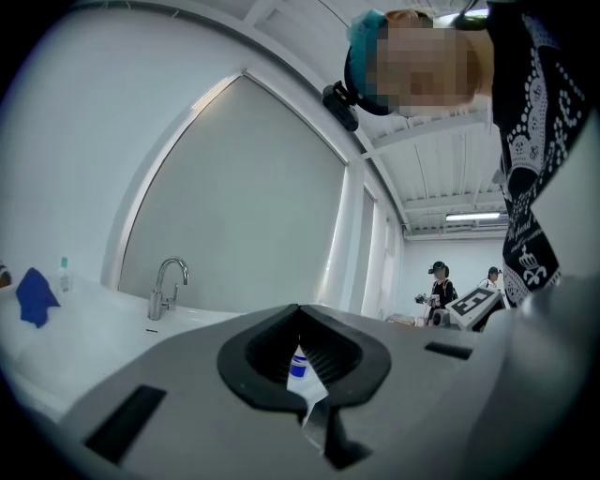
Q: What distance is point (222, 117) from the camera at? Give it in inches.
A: 28.8 inches
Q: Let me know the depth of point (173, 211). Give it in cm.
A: 59.1 centimetres
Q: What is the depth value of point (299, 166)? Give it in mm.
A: 1196 millimetres
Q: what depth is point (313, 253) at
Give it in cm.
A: 129.2 centimetres
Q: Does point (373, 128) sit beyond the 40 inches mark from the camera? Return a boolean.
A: true
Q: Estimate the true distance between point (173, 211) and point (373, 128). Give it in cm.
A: 226.8 centimetres
